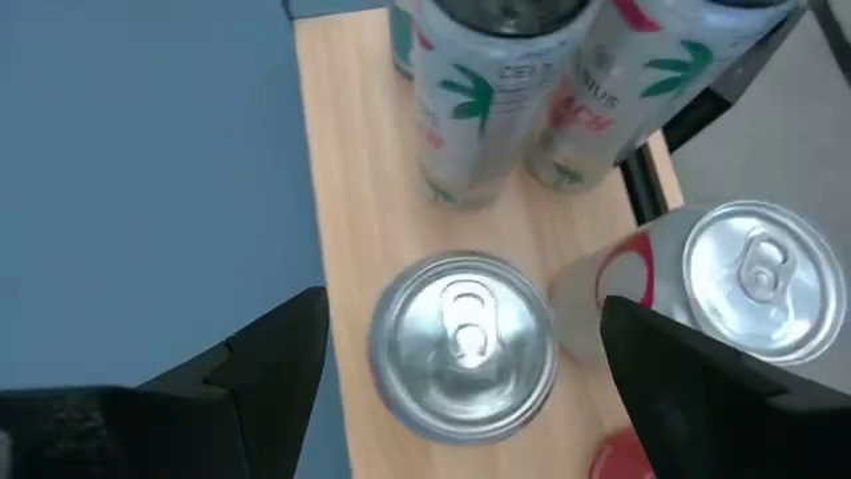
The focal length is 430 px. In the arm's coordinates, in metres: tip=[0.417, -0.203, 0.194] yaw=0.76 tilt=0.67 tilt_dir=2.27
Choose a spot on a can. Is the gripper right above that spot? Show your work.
Can: pixel (462, 339)
Going straight down, the gripper lands at: (461, 325)
Error right in the image ≈ 0.000 m
Error up in the image ≈ -0.004 m
Image right, in the arm's axes = (cos(yaw), sin(yaw)) = (cos(0.76), sin(0.76)) = (0.725, 0.689)
Image up, in the arm's axes = (-sin(yaw), cos(yaw)) = (-0.689, 0.725)
Move = error right × image right + error up × image up = 0.000 × (0.725, 0.689) + (-0.004) × (-0.689, 0.725) = (0.003, -0.003) m
Target = tip + move = (0.417, -0.203) + (0.003, -0.003) = (0.420, -0.206) m
Length of the move = √(0.003² + (-0.003)²) = 0.004 m
Lined up (within 0.02 m)? 0.004 < 0.02, so yes
